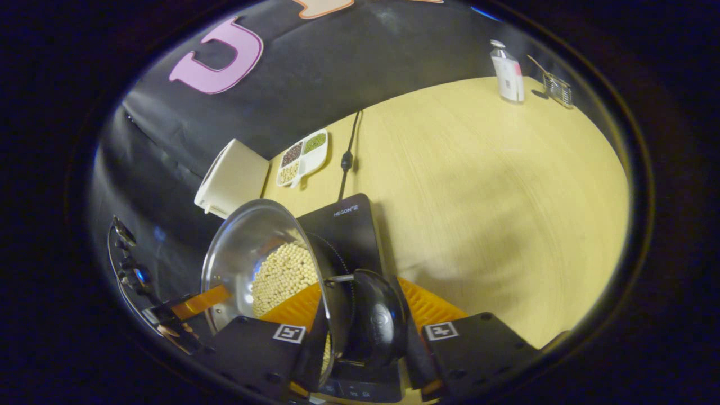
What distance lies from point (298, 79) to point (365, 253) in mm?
436

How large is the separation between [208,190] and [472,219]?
487mm

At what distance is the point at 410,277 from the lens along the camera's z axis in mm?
195

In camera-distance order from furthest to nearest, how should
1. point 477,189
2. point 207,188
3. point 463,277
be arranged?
point 207,188 > point 477,189 > point 463,277

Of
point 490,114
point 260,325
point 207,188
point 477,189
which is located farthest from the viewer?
point 207,188

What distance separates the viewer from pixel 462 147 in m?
0.238

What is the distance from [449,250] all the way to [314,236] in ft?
0.523

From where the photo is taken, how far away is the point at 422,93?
352 mm

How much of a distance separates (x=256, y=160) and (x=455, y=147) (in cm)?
50.0

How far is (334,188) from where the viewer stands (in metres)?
0.324

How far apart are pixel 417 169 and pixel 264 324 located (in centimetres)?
27.5

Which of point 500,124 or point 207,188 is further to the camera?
point 207,188

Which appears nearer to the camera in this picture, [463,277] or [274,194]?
[463,277]

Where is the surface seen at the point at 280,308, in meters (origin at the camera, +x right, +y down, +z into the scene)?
(-0.050, 0.072, 0.088)

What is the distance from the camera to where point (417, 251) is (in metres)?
0.207

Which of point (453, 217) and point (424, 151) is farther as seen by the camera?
point (424, 151)

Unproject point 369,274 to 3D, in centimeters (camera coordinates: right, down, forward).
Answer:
(0.6, 5.0, 11.1)

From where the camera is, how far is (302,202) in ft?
1.136

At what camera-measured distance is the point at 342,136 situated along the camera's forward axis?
395 mm

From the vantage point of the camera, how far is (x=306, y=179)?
37.6cm

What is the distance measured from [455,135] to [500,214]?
17.0 cm

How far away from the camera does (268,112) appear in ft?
1.194

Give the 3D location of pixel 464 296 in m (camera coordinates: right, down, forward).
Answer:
(0.115, 0.113, 0.153)
